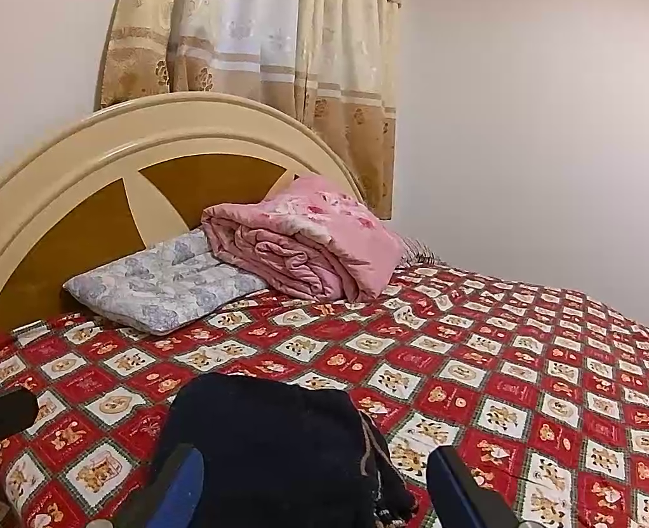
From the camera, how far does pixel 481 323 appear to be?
0.914 m

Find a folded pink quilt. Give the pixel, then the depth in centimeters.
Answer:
(303, 241), 97.4 centimeters

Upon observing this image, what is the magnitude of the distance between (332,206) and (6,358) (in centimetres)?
96.8

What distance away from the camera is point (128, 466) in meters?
0.360

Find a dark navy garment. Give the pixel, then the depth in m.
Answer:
[284, 483], 0.303 m

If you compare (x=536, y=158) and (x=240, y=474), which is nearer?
(x=240, y=474)

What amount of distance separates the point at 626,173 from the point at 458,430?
2.037 metres

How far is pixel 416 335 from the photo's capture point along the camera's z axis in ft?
2.644

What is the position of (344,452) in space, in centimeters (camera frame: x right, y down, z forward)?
(2.1, 18.7, 35.7)

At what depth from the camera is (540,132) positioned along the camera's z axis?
73.38 inches

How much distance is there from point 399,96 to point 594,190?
48.34 inches

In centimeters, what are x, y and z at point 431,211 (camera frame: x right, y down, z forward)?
(61.6, -32.2, 220.9)

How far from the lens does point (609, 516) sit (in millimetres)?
312

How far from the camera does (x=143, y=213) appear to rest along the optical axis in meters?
0.927

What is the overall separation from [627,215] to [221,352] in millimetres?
2172

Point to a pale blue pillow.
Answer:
(163, 286)

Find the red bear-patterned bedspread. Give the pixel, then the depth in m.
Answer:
(595, 387), 0.627 m

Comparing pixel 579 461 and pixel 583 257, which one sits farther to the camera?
pixel 583 257

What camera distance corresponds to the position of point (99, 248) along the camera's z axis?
0.837 m

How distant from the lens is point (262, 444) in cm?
34.8

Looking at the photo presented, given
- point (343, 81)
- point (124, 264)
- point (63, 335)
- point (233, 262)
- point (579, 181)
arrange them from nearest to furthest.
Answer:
point (63, 335), point (124, 264), point (233, 262), point (343, 81), point (579, 181)
